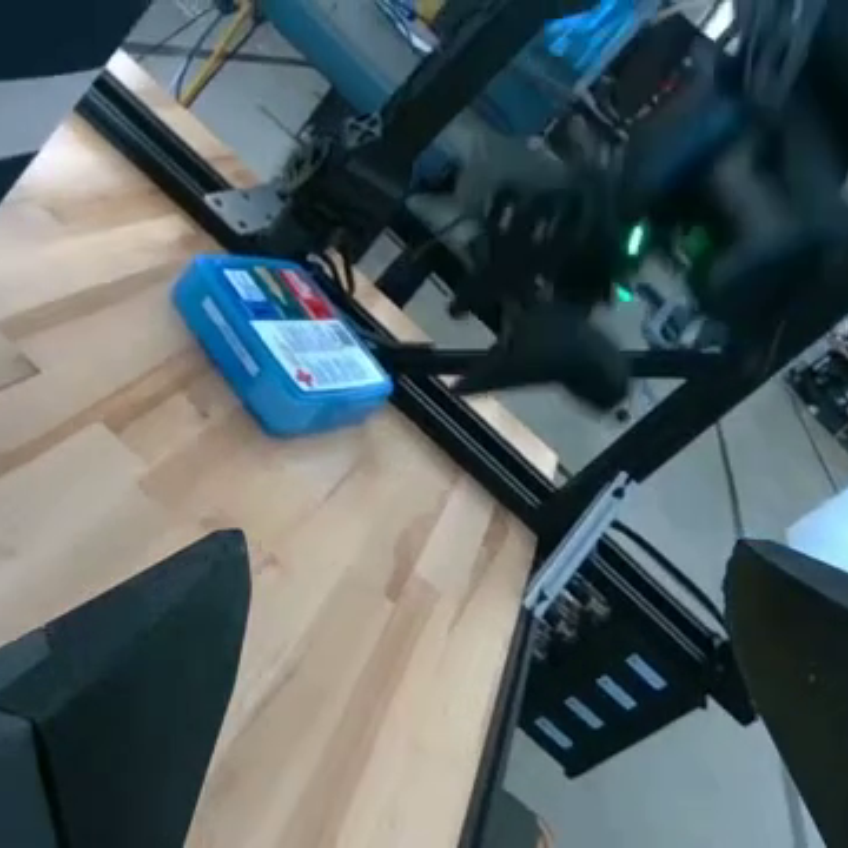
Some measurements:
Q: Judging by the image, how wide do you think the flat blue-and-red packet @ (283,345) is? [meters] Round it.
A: 0.18 m
